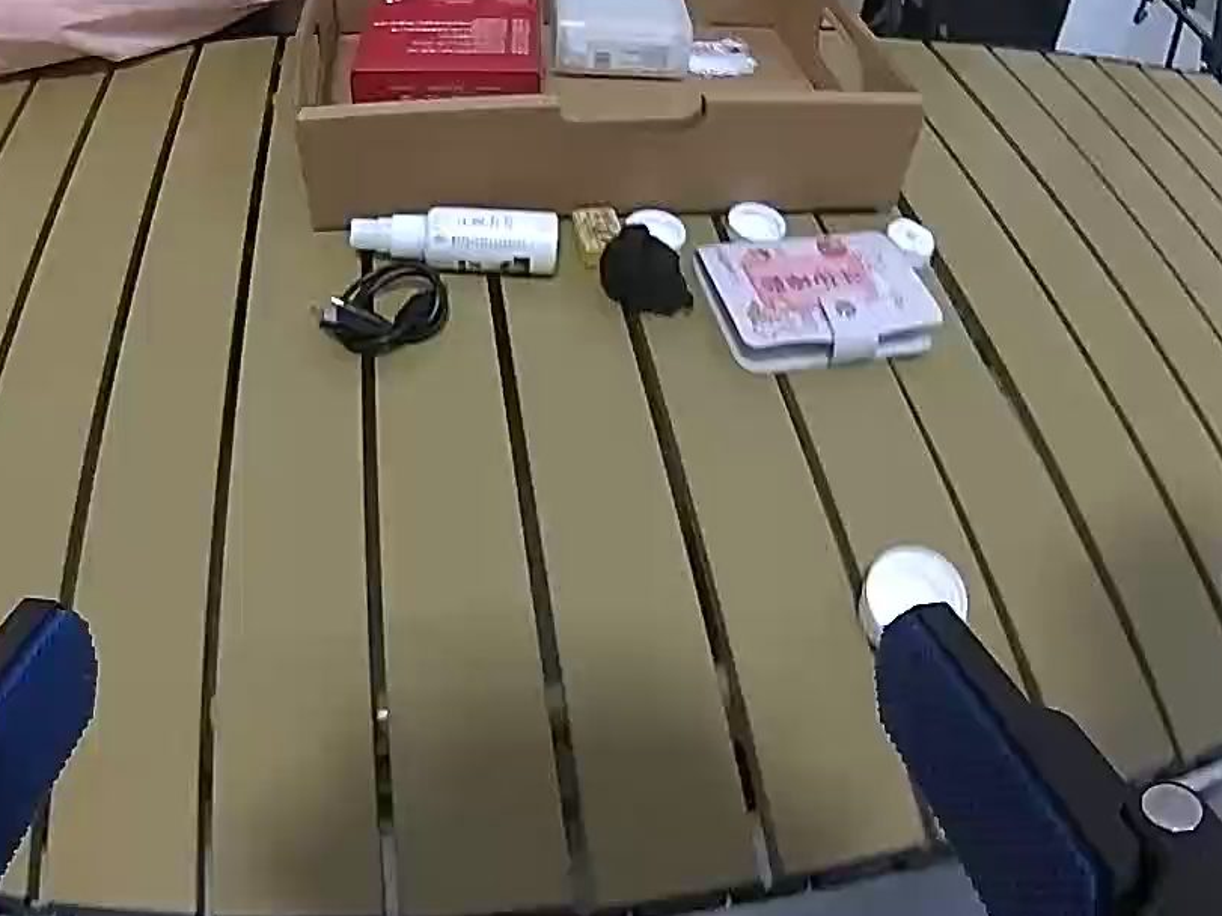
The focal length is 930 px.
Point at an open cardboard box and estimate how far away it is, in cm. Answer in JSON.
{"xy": [611, 143], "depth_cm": 41.7}
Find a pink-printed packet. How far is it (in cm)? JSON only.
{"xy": [817, 297], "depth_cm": 39.1}
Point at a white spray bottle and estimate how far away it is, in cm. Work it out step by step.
Location: (460, 237)
Opposite edges: (346, 234), (560, 245)
Apparent span = √((560 - 346)² + (245 - 234)²) = 214 px
Real span ≈ 9.6 cm
Distance = focal length · real span / apparent span = 930 · 9.6 / 214 = 41.7 cm
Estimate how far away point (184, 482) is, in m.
0.343
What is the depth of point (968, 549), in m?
0.320
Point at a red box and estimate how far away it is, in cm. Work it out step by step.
Location: (448, 45)
Opposite edges: (355, 47), (542, 38)
Apparent span = √((542 - 355)² + (47 - 38)²) = 187 px
Real span ≈ 10.4 cm
Distance = focal length · real span / apparent span = 930 · 10.4 / 187 = 51.7 cm
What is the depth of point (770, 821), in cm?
25.4
